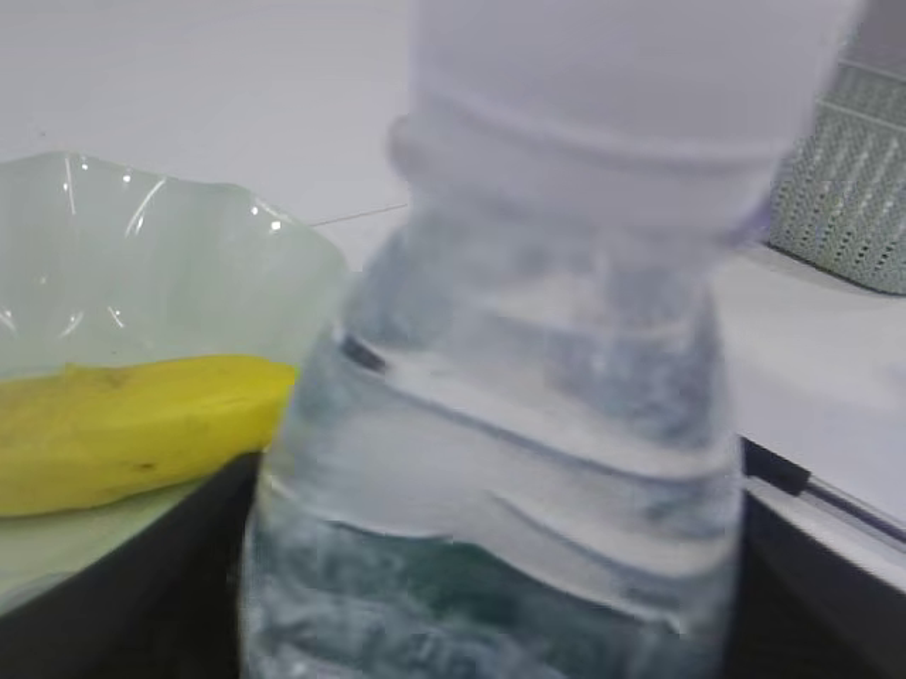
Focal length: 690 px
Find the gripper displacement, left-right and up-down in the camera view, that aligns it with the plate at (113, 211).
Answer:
Left: 5.4 inches, then up: 0.5 inches.
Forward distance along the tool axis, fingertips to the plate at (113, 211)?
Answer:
6.7 inches.
